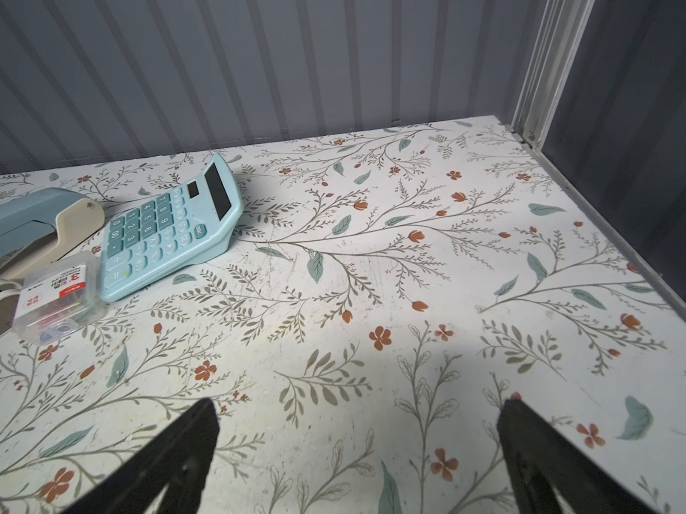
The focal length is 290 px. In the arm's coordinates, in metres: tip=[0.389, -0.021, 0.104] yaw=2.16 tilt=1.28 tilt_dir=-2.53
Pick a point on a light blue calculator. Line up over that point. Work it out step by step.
Light blue calculator: at (176, 231)
Spot straight below the gripper: (374, 482)
Gap right in the picture ≈ -0.185 m
Gap up in the picture ≈ 0.178 m
Picture right, in the arm's axes = (cos(yaw), sin(yaw)) = (cos(2.16), sin(2.16)) = (-0.556, 0.831)
Picture up, in the arm's axes = (-sin(yaw), cos(yaw)) = (-0.831, -0.556)
Move = gap right × picture right + gap up × picture up = -0.185 × (-0.556, 0.831) + 0.178 × (-0.831, -0.556) = (-0.045, -0.253) m
New position = tip + move = (0.389, -0.021) + (-0.045, -0.253) = (0.344, -0.274) m
Distance to move = √((-0.045)² + (-0.253)²) = 0.257 m
Lined up already (within 0.02 m)? 0.257 ≥ 0.02, so no
